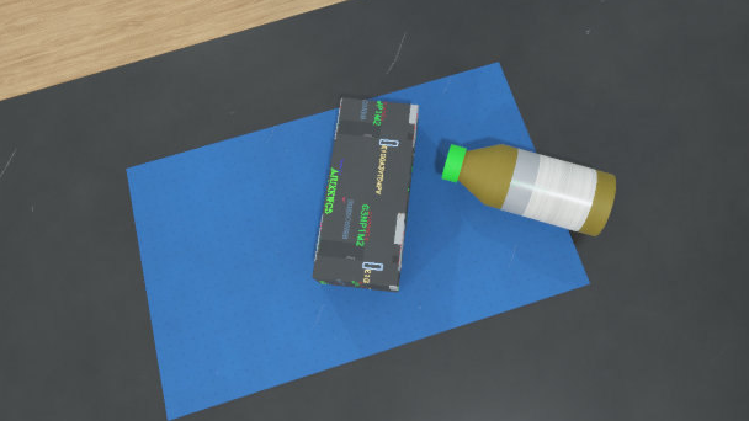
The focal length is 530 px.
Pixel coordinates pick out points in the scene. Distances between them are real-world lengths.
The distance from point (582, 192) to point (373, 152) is 16.6 cm.
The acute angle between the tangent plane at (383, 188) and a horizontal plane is 0°.
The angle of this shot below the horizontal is 75°.
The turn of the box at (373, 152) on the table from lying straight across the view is 83°.
